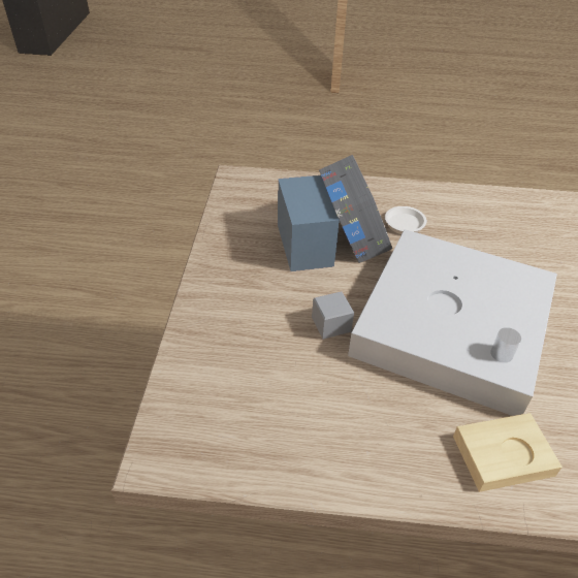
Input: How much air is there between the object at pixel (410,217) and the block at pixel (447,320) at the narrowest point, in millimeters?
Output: 32mm
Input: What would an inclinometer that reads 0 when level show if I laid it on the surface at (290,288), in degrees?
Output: 0°
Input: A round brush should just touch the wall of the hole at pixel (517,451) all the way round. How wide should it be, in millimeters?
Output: 29mm
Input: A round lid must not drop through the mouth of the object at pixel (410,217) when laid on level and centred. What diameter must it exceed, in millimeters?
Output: 49mm
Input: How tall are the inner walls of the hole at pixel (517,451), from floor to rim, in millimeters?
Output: 4mm
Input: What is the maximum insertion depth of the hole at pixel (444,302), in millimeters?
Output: 6mm
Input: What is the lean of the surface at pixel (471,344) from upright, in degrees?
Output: 90°
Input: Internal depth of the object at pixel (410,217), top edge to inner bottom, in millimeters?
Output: 7mm
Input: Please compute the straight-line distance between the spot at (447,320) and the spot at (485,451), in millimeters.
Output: 144mm
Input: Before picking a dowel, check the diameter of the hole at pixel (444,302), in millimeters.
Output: 38mm
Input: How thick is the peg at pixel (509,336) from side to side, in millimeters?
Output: 22mm
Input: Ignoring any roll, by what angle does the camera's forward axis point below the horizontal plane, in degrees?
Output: 45°
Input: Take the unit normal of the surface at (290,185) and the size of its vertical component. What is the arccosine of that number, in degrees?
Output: 0°
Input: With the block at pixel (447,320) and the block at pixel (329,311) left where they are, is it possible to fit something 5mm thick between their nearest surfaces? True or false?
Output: true
